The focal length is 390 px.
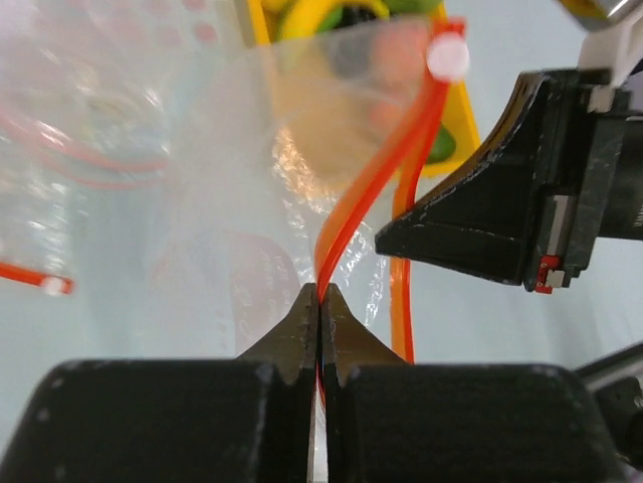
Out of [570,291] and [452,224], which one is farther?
[570,291]

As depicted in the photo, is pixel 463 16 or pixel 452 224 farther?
pixel 463 16

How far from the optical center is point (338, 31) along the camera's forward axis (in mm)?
446

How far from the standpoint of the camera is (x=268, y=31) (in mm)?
443

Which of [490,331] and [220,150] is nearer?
[220,150]

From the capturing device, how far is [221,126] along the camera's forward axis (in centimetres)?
44.0

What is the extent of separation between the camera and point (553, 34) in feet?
2.08

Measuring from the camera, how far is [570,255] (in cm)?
17.3

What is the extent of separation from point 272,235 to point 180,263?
10.2 centimetres

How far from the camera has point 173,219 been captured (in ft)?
1.34

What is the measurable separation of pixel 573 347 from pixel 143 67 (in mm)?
666

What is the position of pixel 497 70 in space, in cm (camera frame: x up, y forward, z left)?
(24.7, 58.2, -26.1)

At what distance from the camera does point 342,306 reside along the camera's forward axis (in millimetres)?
116

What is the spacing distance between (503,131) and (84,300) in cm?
38.1

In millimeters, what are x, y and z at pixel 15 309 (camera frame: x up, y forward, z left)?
(-66, 353, 278)

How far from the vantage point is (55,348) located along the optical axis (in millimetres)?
359

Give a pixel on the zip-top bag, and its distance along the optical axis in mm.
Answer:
(191, 151), 426 mm

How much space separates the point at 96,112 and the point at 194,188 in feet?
0.40
